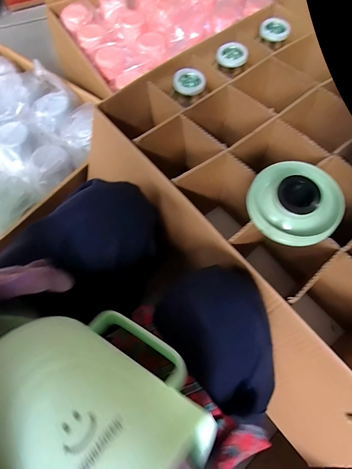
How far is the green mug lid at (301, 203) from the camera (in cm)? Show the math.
Edge pixels: (245, 203), (345, 203)
True size ~ 14.2 cm
Size in pixels = 345 - 245 = 100 px
Focal length ~ 290 px
Depth = focal length * true size / size in pixels = 290 * 14.2 / 100 = 41.2 cm
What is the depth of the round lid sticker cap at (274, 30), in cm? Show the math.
Edge pixels: (259, 30), (291, 30)
True size ~ 6.7 cm
Size in pixels = 291 - 259 = 32 px
Depth = focal length * true size / size in pixels = 290 * 6.7 / 32 = 60.7 cm
